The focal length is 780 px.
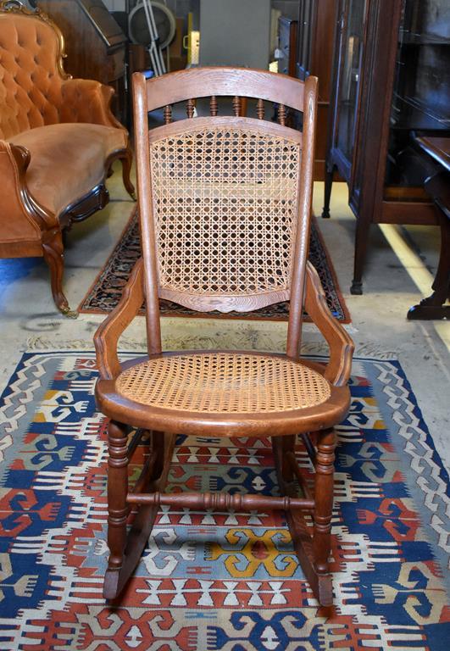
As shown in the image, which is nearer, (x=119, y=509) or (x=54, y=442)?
(x=119, y=509)

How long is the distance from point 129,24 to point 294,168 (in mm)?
6933

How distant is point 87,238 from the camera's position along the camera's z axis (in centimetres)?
479

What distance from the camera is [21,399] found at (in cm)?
288

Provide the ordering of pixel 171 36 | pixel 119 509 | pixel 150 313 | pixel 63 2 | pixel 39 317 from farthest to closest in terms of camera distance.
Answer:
pixel 171 36 > pixel 63 2 > pixel 39 317 > pixel 150 313 > pixel 119 509

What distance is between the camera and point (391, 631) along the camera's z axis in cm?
185

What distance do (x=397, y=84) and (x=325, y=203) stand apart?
4.99 ft

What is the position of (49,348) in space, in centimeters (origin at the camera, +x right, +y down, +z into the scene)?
(-74, 10, 330)

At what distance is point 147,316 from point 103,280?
1946mm

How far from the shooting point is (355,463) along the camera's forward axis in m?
2.54

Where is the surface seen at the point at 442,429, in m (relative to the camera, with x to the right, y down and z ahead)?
(0.76, 0.36, 2.73)

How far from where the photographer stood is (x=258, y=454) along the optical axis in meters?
2.59

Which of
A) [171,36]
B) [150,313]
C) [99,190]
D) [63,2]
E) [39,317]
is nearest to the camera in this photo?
[150,313]

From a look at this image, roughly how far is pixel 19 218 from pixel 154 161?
1433 millimetres

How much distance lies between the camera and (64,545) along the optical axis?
6.96 feet

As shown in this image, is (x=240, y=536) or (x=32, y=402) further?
(x=32, y=402)

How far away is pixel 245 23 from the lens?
756 centimetres

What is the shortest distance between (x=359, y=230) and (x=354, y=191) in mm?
292

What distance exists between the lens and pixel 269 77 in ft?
6.93

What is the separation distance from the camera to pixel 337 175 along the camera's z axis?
20.0 ft

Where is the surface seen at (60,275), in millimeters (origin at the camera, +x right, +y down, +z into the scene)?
(-764, -234, 3615)

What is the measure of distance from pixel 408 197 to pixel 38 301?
1.90 m
